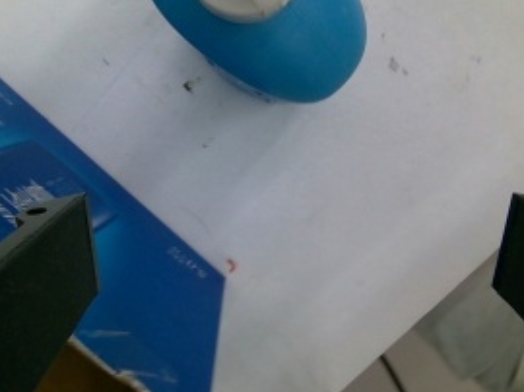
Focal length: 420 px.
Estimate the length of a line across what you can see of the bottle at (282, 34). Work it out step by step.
Real size ≈ 6.3 cm
Edge pixels: (181, 34), (365, 34)
Size in pixels = 365 - 181 = 184 px
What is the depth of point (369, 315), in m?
0.336
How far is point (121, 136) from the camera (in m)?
0.298
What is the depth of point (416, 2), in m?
0.284
